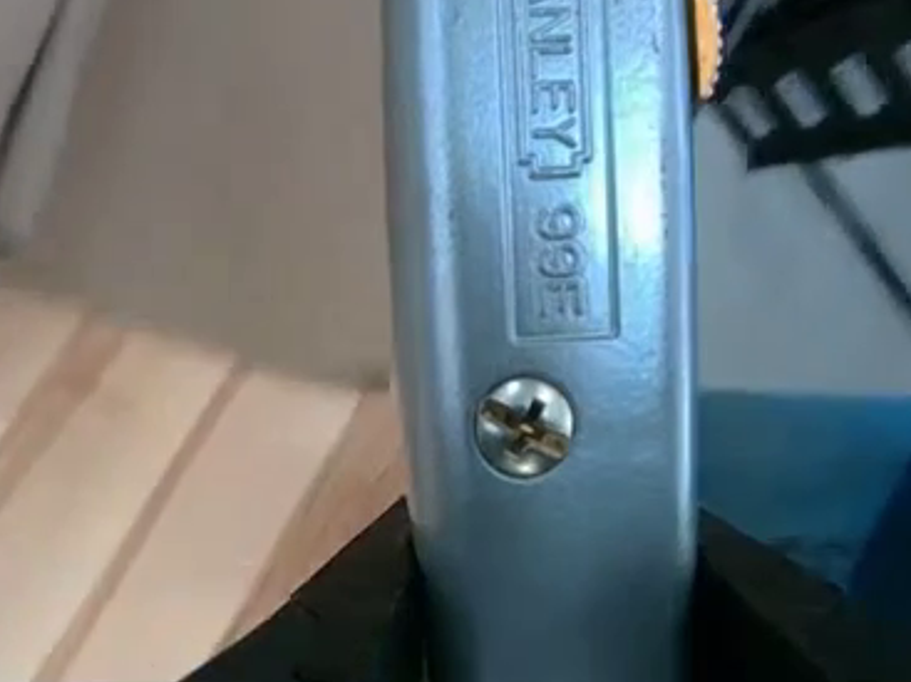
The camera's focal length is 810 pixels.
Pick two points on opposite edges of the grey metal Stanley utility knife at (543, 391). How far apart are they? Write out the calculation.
Actual size ≈ 2.8 cm
Edge pixels: (400, 392), (690, 390)
Apparent size = √((690 − 400)² + (392 − 390)²) = 290 px
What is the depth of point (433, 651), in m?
0.08
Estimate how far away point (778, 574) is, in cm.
8.0
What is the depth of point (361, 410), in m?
0.28
